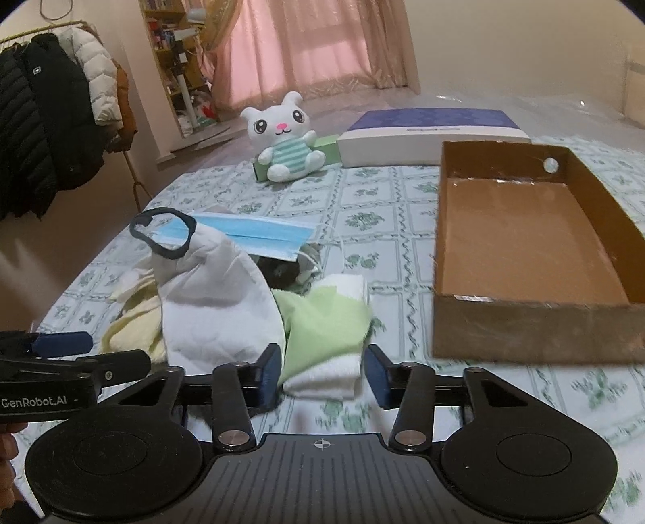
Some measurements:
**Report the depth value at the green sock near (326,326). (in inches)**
8.6 inches

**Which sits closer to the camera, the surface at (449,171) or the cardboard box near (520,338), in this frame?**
the cardboard box near (520,338)

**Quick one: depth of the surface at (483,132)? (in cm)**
42.0 centimetres

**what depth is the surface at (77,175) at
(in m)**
0.714 metres

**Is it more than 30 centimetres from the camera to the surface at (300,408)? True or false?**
false

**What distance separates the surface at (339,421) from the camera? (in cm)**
19.1 centimetres

